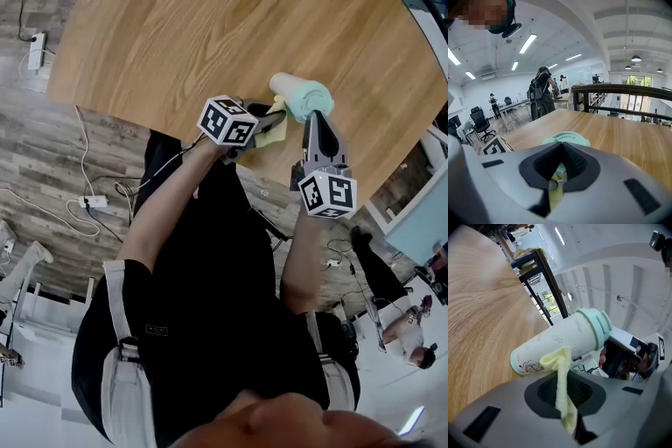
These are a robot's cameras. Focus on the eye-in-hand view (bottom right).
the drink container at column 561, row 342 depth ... 9.9 centimetres
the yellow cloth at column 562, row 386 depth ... 7.4 centimetres
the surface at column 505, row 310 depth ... 15.3 centimetres
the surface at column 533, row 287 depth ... 491.9 centimetres
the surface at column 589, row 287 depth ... 345.2 centimetres
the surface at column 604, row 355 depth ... 12.3 centimetres
